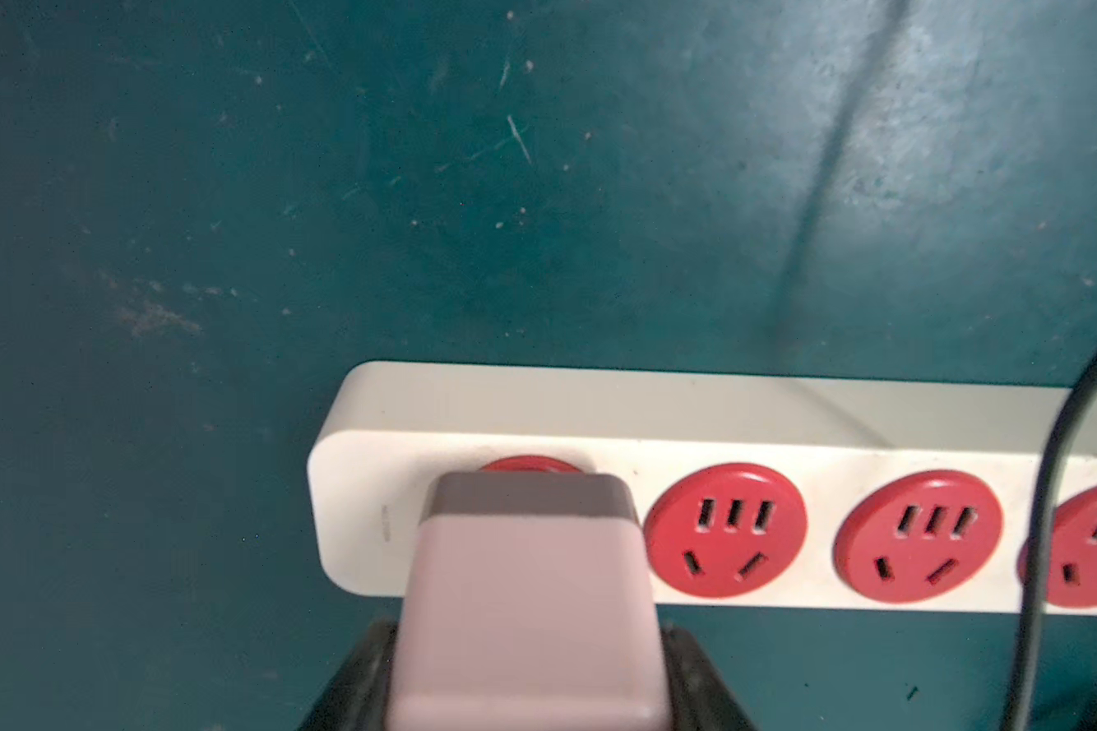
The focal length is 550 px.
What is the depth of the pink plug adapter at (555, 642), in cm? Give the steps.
Real size ≈ 3.8 cm
Endpoints: (396, 642), (660, 642)
Size in the image = 660 − 396 = 264 px
Depth = focal length × real size ÷ size in the image = 550 × 3.8 ÷ 264 = 7.9 cm
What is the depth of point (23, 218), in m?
0.110
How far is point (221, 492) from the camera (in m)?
0.141
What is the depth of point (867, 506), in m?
0.117
